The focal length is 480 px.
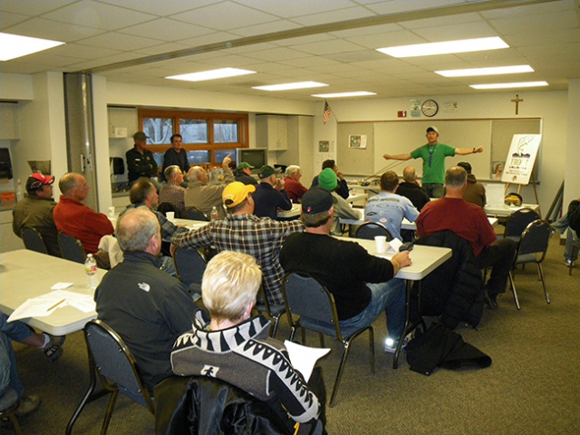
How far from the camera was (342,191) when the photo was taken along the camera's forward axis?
6637 mm

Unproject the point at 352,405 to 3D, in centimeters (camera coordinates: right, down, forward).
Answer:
(37, 112, 284)

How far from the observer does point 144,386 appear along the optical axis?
210cm

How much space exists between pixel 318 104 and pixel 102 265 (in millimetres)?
8374

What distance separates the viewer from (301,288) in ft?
9.01

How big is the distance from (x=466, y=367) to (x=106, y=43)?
4119mm

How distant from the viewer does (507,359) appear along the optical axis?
338 centimetres

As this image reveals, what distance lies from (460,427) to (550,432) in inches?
18.0

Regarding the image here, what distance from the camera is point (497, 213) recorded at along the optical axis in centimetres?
581

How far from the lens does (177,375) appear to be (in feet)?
4.65

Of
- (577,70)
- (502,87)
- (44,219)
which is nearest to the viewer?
(44,219)

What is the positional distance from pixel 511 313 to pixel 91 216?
3.79 meters

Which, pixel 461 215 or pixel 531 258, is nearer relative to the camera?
pixel 461 215

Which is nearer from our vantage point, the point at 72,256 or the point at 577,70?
the point at 72,256

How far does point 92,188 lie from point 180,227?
8.62 feet

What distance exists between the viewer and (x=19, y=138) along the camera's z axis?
6648 millimetres

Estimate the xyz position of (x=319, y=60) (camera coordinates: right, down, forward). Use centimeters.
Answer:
(34, -180, 544)

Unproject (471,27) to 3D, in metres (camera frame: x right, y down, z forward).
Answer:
(1.50, -1.57, 3.93)

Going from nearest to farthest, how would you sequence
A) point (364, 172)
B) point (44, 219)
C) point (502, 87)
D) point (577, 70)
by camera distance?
point (44, 219) → point (577, 70) → point (502, 87) → point (364, 172)

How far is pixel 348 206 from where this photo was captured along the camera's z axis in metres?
5.18

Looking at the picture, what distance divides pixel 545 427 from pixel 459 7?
2.72 meters

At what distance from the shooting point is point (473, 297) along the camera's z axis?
358 centimetres
